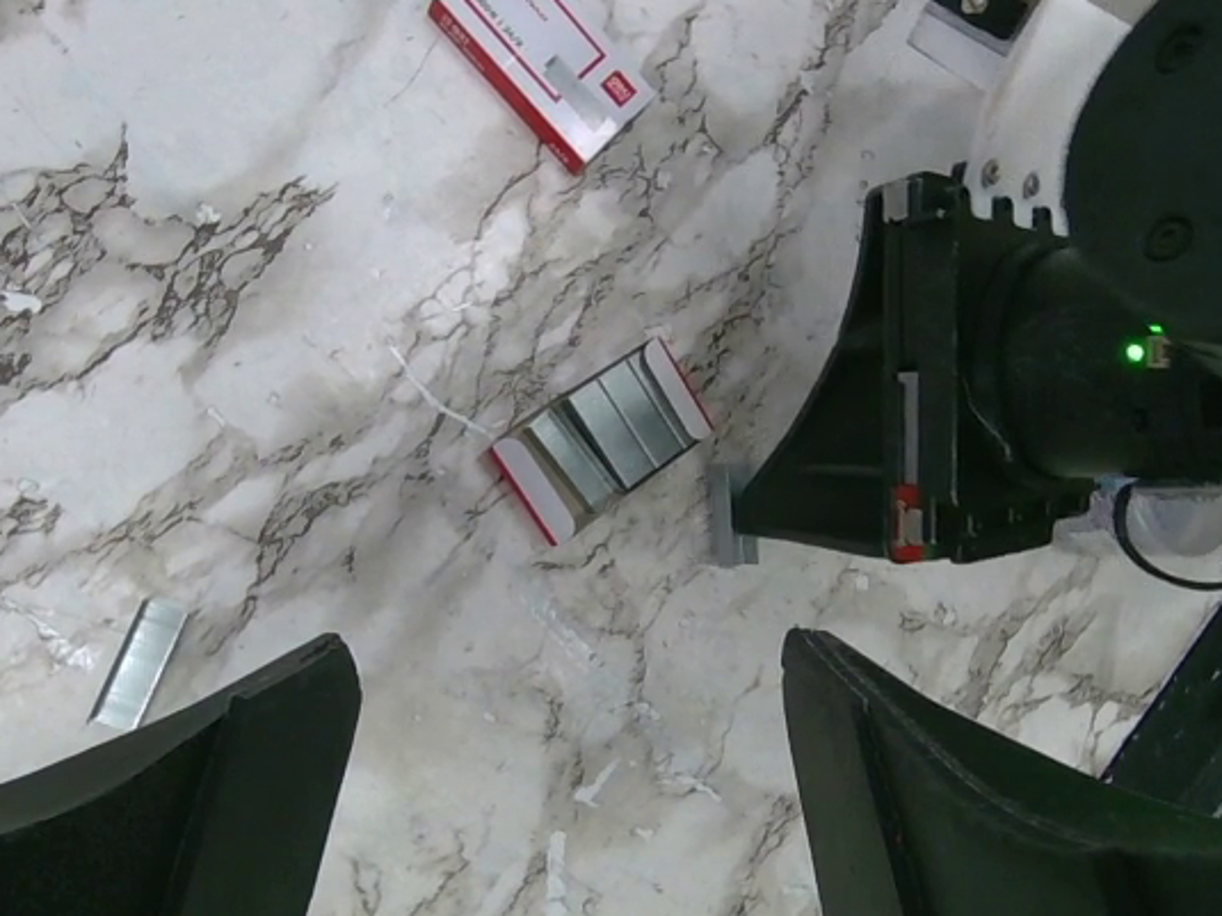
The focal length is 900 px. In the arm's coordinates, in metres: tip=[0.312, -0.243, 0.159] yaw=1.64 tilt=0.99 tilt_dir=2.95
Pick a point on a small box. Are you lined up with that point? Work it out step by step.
Small box: pixel (544, 58)
Where the gripper would land if it went straight down: (419, 628)
Error right in the picture ≈ 0.036 m
Error up in the picture ≈ 0.184 m
Picture right, in the arm's axes = (cos(yaw), sin(yaw)) = (cos(1.64), sin(1.64)) = (-0.069, 0.998)
Picture up, in the arm's axes = (-sin(yaw), cos(yaw)) = (-0.998, -0.069)
Move = error right × picture right + error up × picture up = 0.036 × (-0.069, 0.998) + 0.184 × (-0.998, -0.069) = (-0.186, 0.023) m
Target = tip + move = (0.312, -0.243) + (-0.186, 0.023) = (0.126, -0.220) m
Length of the move = √((-0.186)² + 0.023²) = 0.187 m
Lined up (within 0.02 m)? 0.187 ≥ 0.02, so no
